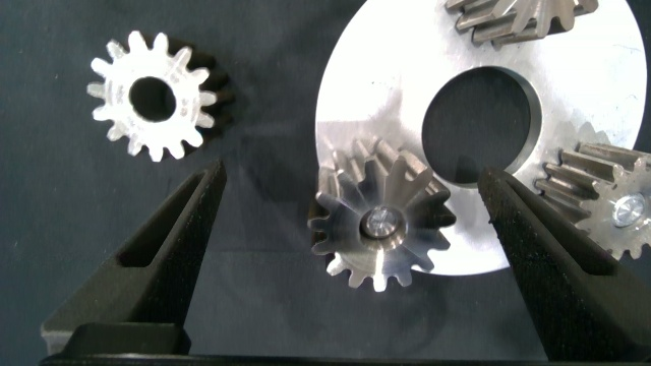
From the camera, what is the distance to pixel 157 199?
0.468 feet

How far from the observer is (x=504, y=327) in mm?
175

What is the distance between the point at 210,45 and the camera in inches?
4.96

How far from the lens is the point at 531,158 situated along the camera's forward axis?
141 millimetres

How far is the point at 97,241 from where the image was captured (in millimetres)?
147

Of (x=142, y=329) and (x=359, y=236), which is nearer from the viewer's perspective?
(x=142, y=329)

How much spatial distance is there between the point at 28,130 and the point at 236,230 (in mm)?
91

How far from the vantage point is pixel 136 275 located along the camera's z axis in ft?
0.24

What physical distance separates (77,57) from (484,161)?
6.72 inches

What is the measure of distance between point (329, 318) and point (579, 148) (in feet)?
0.45

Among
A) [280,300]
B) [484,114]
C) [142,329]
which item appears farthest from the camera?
[280,300]

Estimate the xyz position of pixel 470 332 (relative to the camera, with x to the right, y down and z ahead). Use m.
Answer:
(0.077, 0.080, 0.174)

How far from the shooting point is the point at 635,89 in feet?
0.45

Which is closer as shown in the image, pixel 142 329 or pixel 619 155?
pixel 142 329

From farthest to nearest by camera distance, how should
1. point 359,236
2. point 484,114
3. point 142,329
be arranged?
point 484,114, point 359,236, point 142,329

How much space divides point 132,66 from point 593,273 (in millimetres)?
140

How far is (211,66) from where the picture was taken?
0.12 metres

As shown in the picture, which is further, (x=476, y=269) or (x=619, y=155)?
(x=476, y=269)

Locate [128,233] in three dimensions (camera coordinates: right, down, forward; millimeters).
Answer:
(-88, 23, 147)

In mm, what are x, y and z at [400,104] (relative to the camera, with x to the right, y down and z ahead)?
(30, -31, 131)

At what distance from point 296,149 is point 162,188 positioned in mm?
60

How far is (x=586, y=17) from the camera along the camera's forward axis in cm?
12.5

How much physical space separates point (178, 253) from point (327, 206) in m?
0.05
